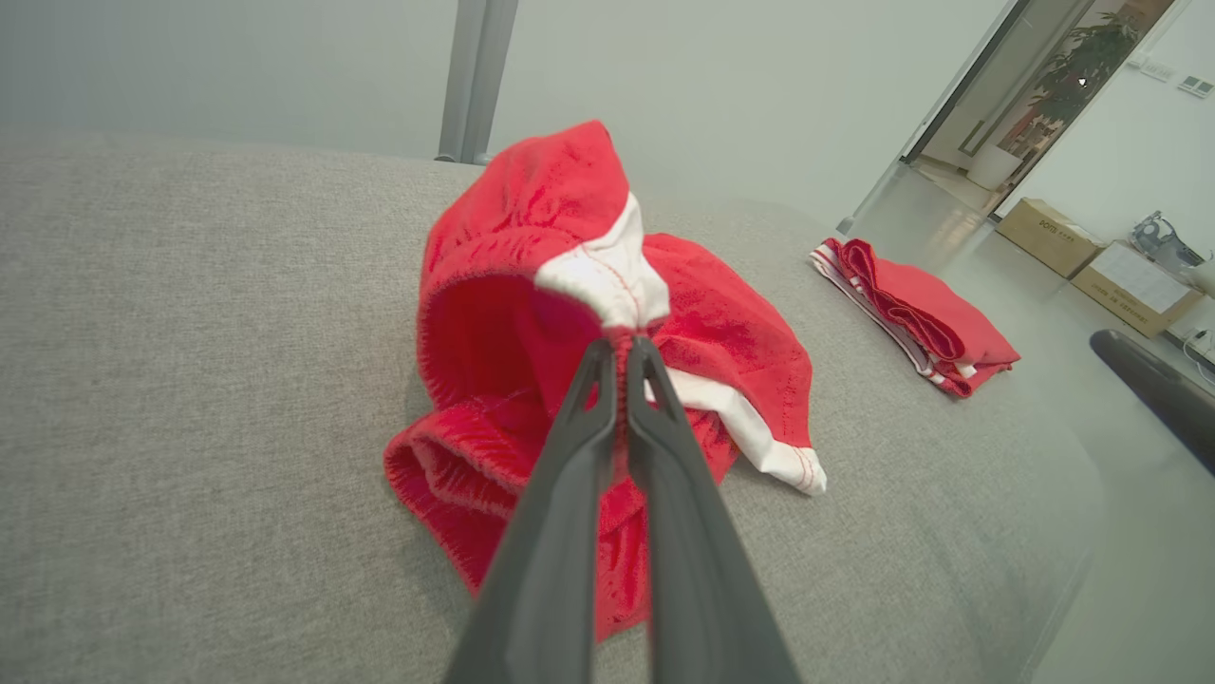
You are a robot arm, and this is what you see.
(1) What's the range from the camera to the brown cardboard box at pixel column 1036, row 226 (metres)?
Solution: Estimated at 2.890 metres.
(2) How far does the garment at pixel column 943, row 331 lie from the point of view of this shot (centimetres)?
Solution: Somewhere near 36.4 centimetres.
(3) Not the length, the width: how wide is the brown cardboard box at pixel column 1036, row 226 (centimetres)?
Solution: Probably around 28.2 centimetres.
